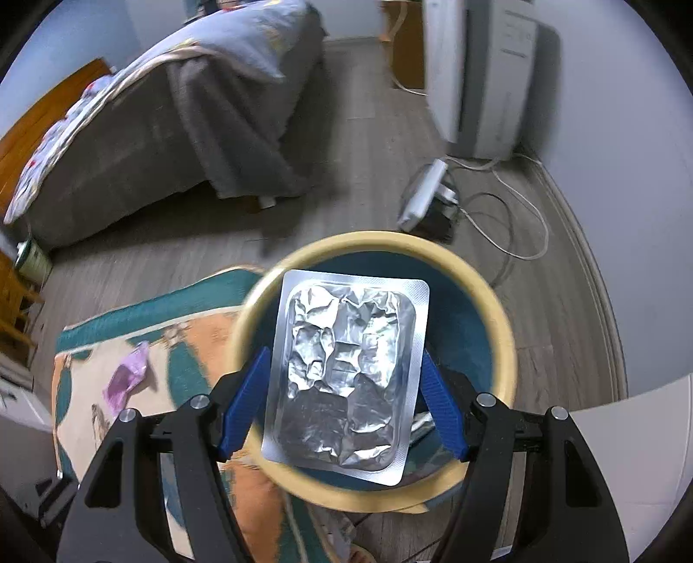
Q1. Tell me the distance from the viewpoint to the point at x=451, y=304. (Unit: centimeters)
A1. It's 26.6cm away.

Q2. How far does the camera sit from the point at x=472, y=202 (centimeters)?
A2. 62.1cm or so.

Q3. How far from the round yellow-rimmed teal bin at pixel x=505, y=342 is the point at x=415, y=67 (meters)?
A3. Looks like 1.321m.

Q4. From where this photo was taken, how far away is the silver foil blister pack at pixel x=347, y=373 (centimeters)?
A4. Estimated at 11.0cm.

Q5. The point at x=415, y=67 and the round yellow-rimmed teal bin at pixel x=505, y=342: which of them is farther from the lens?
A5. That's the point at x=415, y=67.

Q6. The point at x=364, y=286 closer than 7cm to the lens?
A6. No.

